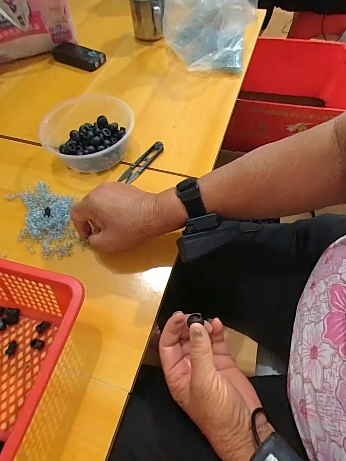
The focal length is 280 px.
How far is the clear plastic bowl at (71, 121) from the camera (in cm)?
45.8
